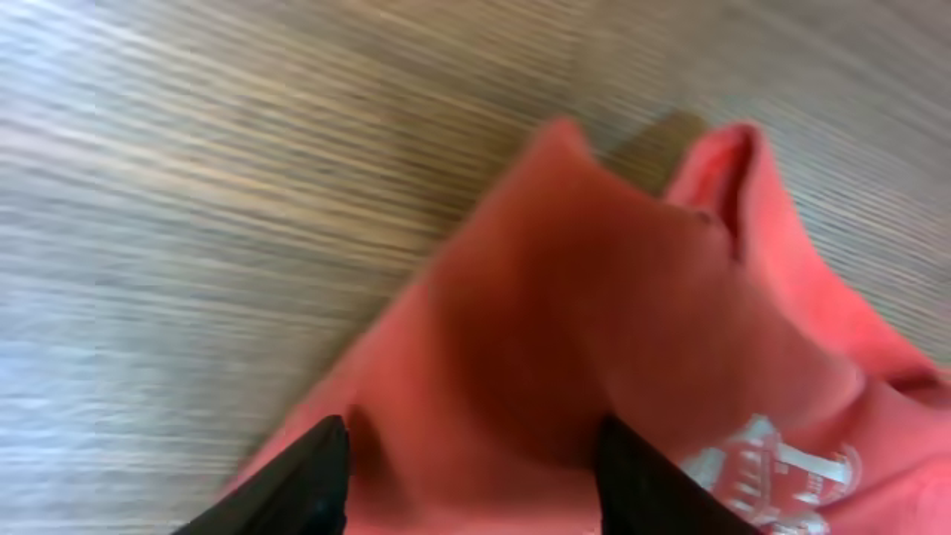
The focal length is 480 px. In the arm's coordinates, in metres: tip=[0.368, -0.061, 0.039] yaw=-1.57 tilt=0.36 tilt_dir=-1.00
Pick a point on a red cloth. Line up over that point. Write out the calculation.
Red cloth: pixel (595, 299)
Going straight down, the gripper lands at: (453, 404)
Offset right in the picture ≈ 0.031 m
Offset up in the picture ≈ 0.023 m
Picture right, in the arm's axes = (cos(yaw), sin(yaw)) = (cos(-1.57), sin(-1.57)) = (0.001, -1.000)
Picture up, in the arm's axes = (-sin(yaw), cos(yaw)) = (1.000, 0.001)
Move = offset right × picture right + offset up × picture up = 0.031 × (0.001, -1.000) + 0.023 × (1.000, 0.001) = (0.023, -0.031) m
Goal = tip + move = (0.368, -0.061) + (0.023, -0.031) = (0.391, -0.092) m
Length of the move = √(0.023² + (-0.031)²) = 0.039 m
Lined up already (within 0.02 m)? 0.039 ≥ 0.02, so no
